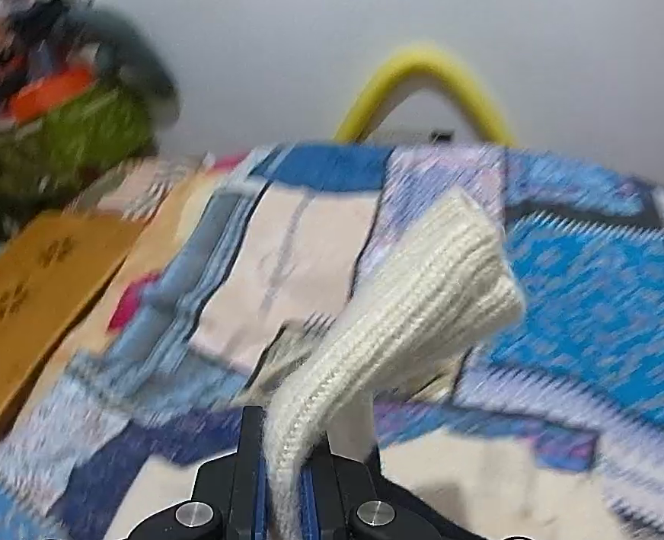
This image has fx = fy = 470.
Can you tell if the spot at pixel (269, 23) is closer to the camera than the spot at pixel (604, 314)? nope
which is deeper the spot at pixel (353, 75) or the spot at pixel (284, 216) the spot at pixel (353, 75)
quick check: the spot at pixel (397, 449) or the spot at pixel (435, 107) closer to cam? the spot at pixel (397, 449)
How far from the camera would you say the spot at pixel (3, 49) is? Answer in feet. Round it. 4 feet
The spot at pixel (3, 49) from the spot at pixel (284, 216), distance? Answer in feet. Round it. 5 feet
